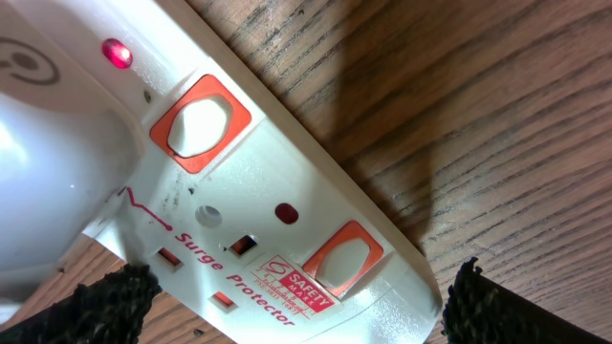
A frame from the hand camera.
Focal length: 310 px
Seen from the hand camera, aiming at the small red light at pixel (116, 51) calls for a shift up.
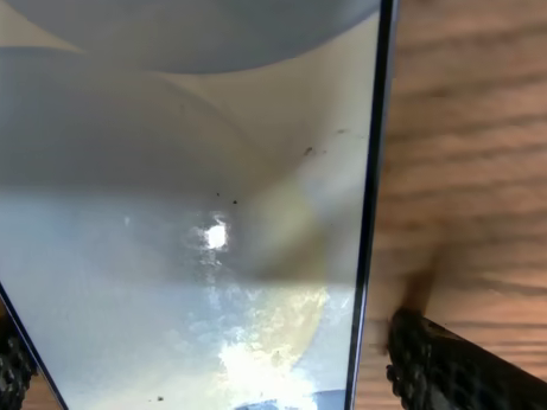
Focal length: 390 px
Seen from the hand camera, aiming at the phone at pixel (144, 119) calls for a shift up.
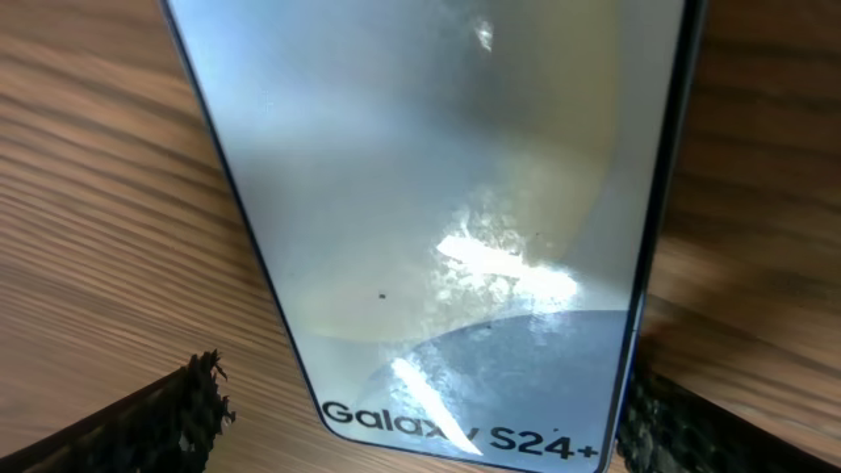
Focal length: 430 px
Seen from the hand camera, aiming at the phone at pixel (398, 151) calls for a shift up.
